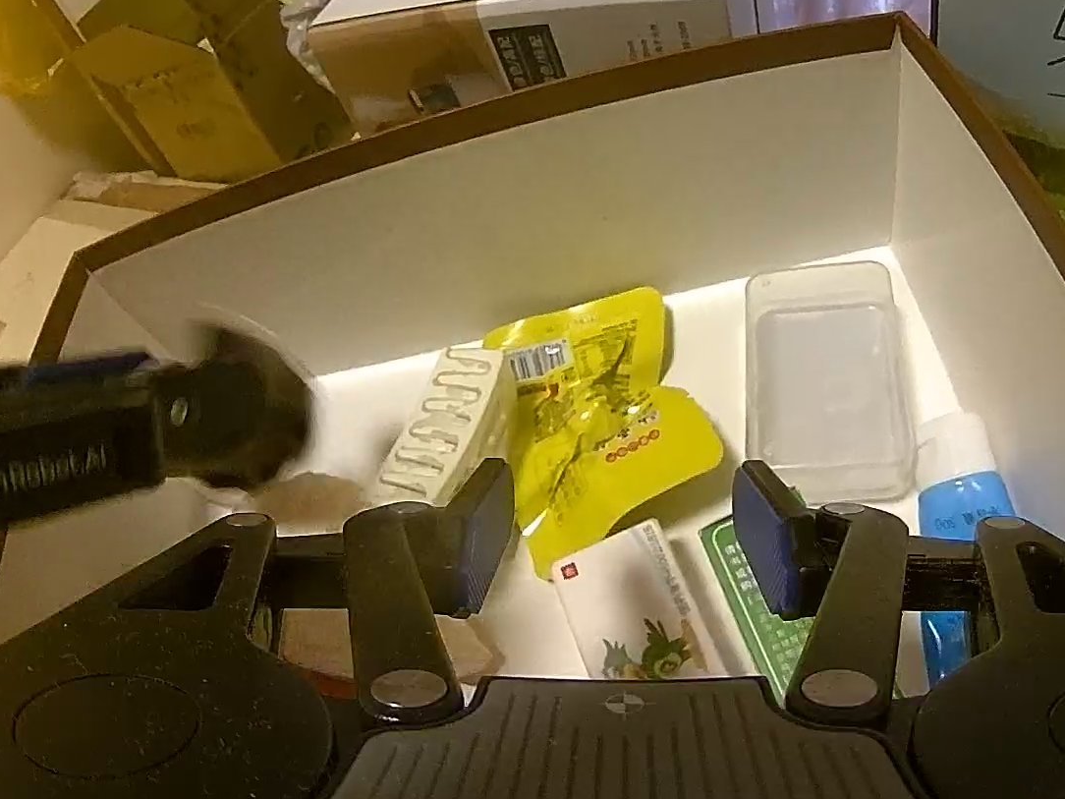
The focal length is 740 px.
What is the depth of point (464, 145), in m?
0.243
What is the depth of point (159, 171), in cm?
106.7
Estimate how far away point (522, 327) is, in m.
0.305
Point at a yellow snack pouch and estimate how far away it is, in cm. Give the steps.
Location: (665, 443)
Endpoints: (542, 518), (703, 412)
Size in the image = √((703 − 542)² + (518 − 412)²) = 193 px
True size ≈ 6.9 cm
Distance from the camera = focal length × true size ÷ size in the image = 740 × 6.9 ÷ 193 = 26.5 cm
